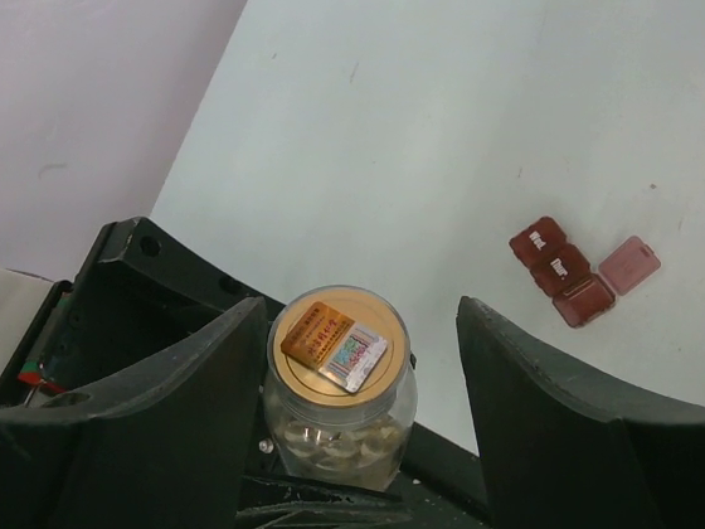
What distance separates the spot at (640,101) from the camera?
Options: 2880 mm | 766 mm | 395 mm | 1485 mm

395 mm

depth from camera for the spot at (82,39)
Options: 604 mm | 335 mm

604 mm

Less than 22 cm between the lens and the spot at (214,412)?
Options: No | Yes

Yes

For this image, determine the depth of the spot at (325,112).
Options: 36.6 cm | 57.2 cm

57.2 cm

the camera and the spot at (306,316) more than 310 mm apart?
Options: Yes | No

No

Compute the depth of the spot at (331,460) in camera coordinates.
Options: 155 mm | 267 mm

155 mm

